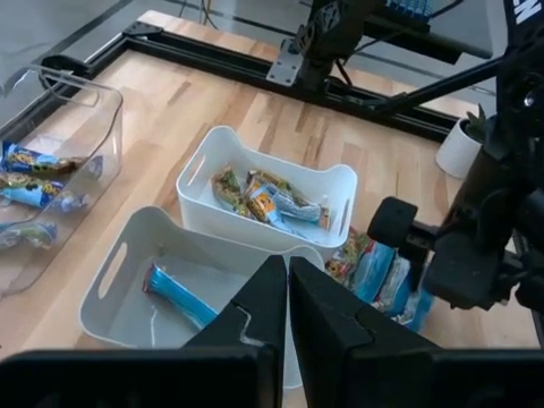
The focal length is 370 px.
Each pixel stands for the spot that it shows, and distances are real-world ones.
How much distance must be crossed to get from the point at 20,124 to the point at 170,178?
0.226 m

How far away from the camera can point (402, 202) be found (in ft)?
1.375

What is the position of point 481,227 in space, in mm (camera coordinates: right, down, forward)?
(180, 20, 325)

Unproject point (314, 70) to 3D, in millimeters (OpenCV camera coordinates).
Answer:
(74, -237, 658)

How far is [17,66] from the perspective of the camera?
6.571 feet

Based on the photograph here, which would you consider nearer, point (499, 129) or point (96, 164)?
point (499, 129)

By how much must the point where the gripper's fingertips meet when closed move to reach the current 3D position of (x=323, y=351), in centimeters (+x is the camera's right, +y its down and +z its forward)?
(0.5, 0.8, -3.9)

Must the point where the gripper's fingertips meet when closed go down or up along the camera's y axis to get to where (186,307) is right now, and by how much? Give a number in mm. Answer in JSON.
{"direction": "down", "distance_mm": 81}

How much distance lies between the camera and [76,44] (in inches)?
87.82

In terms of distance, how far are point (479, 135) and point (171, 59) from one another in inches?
21.82

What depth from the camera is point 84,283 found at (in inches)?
15.10

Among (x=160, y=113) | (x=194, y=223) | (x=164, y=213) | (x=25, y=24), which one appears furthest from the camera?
(x=25, y=24)

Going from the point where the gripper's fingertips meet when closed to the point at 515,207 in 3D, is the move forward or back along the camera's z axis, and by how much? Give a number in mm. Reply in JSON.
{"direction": "forward", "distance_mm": 196}

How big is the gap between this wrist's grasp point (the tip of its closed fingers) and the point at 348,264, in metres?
0.346

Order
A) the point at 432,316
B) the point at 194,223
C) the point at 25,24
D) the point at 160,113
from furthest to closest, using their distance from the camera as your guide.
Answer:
the point at 25,24
the point at 160,113
the point at 432,316
the point at 194,223

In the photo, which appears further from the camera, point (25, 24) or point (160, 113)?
point (25, 24)

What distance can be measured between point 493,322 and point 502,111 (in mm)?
283

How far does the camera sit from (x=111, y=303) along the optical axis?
33.6 centimetres

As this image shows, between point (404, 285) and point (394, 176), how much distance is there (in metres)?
0.219

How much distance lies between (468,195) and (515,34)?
0.432 feet

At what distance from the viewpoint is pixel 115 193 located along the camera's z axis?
1.541 feet

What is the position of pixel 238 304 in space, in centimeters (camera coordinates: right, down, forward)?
(-0.7, 2.0, 7.4)

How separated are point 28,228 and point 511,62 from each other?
1.492ft

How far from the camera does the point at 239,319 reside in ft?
0.220

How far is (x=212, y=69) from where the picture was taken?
69.0cm

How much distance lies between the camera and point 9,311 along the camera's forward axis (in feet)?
1.148

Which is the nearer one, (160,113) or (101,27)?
(160,113)
